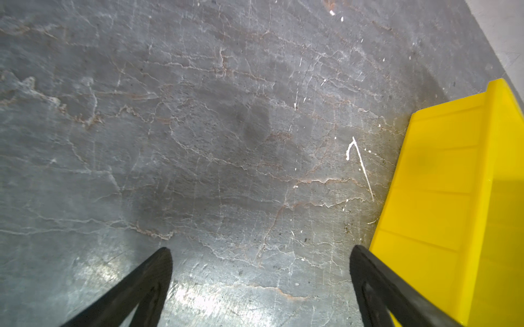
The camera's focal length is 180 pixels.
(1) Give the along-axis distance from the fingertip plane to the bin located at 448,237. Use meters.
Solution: 0.038 meters in the pointing direction.
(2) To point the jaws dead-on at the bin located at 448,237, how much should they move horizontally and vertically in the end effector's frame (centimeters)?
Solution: Shift 14.7 centimeters right and 2.8 centimeters down.
